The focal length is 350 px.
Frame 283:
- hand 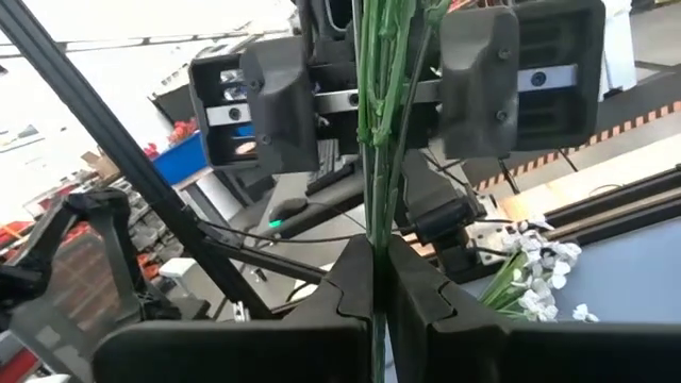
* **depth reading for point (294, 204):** 0.944 m
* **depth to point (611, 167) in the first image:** 0.558 m
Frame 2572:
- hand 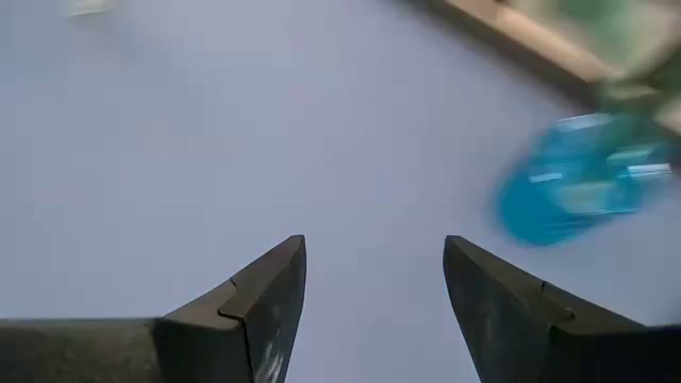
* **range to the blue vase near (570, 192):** 0.188 m
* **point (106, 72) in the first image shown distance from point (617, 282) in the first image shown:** 4.342 m
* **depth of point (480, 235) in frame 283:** 0.548 m
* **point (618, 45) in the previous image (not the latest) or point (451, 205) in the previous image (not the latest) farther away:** Point (618, 45) in the previous image (not the latest)
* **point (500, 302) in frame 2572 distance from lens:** 0.073 m
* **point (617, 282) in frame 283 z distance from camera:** 0.400 m
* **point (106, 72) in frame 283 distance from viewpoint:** 3.477 m
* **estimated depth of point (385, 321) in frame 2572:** 0.250 m
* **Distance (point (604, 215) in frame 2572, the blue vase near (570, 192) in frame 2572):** 0.021 m
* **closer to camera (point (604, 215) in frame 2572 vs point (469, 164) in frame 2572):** Point (604, 215) in frame 2572
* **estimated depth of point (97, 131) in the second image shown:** 0.343 m
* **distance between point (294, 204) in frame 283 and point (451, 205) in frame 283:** 0.559 m
